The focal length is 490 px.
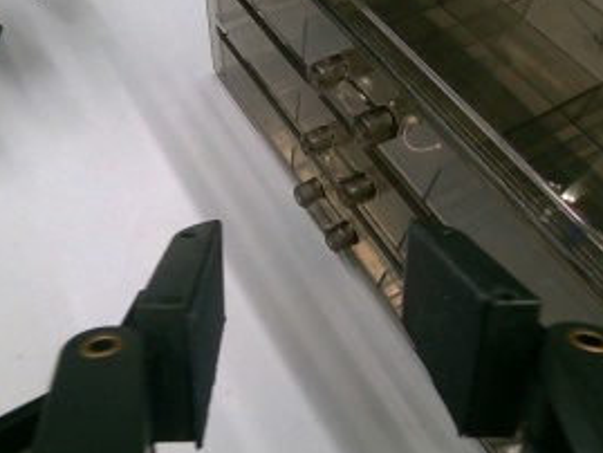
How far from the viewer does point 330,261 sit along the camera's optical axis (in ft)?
0.727

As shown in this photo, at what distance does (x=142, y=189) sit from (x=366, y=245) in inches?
4.42

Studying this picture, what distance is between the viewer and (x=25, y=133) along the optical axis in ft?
0.802

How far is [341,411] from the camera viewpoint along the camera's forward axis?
19.1 centimetres

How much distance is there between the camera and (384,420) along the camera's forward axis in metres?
0.191

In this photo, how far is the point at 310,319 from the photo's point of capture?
20.8 cm

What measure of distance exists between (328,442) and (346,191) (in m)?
0.095

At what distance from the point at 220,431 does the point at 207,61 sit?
0.651 ft

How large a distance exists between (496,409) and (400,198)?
9.3cm

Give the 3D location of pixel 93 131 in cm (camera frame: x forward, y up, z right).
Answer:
(24.8, 5.0, -10.9)

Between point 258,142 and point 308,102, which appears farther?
point 258,142

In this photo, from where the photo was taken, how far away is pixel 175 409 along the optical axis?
73 mm

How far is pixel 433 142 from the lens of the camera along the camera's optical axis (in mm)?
137

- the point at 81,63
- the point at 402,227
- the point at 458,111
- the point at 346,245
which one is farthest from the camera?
the point at 81,63

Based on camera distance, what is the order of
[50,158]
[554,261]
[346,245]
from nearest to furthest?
[554,261] < [346,245] < [50,158]

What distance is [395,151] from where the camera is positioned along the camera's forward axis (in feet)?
0.506

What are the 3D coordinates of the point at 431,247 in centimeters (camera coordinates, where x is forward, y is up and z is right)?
(9.2, -0.4, 2.4)

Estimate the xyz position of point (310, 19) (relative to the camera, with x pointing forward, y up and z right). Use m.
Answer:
(0.164, 0.070, 0.003)

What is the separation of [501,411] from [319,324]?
0.131m

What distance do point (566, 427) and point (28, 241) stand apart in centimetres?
22.2

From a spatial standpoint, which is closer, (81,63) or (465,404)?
(465,404)

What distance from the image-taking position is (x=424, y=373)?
20.0 centimetres

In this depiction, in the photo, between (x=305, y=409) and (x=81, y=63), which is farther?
(x=81, y=63)
